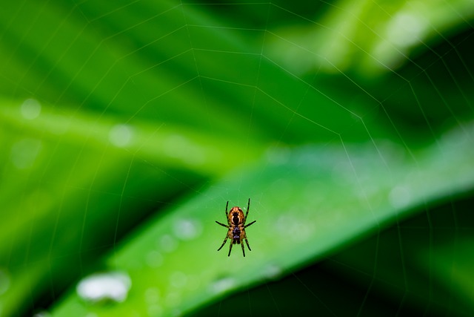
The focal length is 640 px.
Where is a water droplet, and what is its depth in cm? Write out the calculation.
Position in the image: (104, 287)
Edge pixels: (76, 289), (131, 284)
Size in the image = √((131 − 76)² + (289 − 284)²) = 55 px
Real size ≈ 1.0 cm
Depth = focal length × real size ÷ size in the image = 640 × 1.0 ÷ 55 = 11.6 cm
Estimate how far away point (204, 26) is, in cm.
13.0
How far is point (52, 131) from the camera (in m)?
0.131
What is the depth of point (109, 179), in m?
0.128
